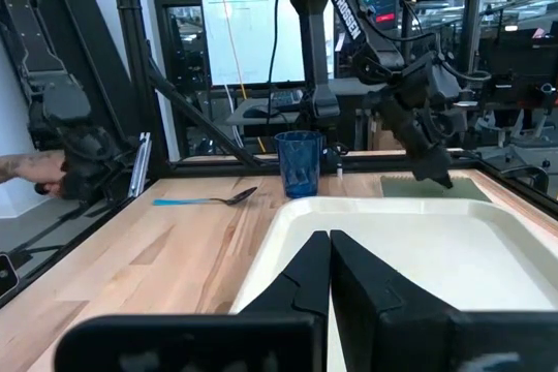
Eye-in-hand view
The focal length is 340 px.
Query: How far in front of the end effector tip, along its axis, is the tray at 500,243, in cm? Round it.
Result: About 30 centimeters along the axis.
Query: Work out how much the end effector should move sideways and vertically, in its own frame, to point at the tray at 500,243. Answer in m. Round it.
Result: Move 0.26 meters right and 0.17 meters down.
